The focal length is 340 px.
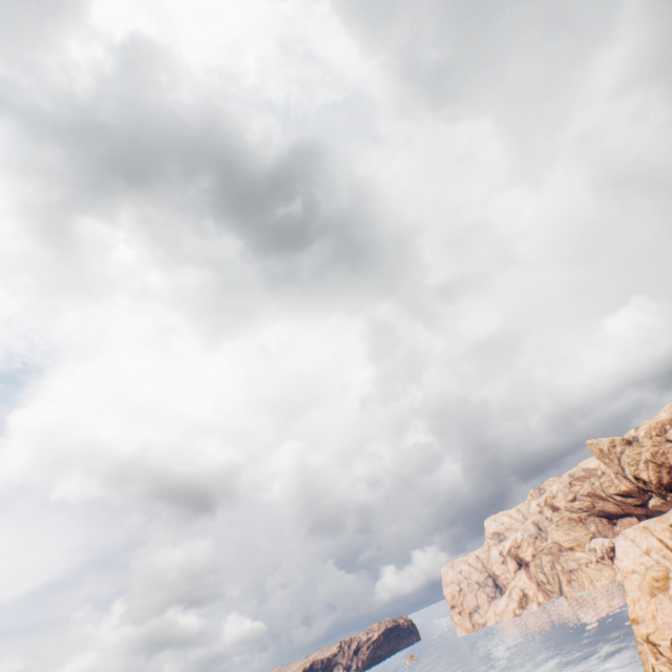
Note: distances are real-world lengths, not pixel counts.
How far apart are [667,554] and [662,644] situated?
13.7 metres

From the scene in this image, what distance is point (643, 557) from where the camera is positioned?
199ft

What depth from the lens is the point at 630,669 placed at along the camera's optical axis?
64000mm

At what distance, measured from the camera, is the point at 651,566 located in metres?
58.8

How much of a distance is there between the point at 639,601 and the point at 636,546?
855cm

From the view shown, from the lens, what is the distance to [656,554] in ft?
192

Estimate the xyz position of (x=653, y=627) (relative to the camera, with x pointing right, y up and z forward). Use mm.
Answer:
(53203, -48806, 56281)

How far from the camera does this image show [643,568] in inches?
2371

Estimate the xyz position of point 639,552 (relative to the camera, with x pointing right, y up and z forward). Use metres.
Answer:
(55.41, -39.53, 61.25)

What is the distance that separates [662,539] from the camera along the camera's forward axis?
57156mm

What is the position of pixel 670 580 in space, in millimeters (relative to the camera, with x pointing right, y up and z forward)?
(55831, -40756, 56094)

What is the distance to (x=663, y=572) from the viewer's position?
2238 inches

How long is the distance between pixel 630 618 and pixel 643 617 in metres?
2.12

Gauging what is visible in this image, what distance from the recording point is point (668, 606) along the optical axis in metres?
55.4

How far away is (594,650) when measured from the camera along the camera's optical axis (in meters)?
79.1
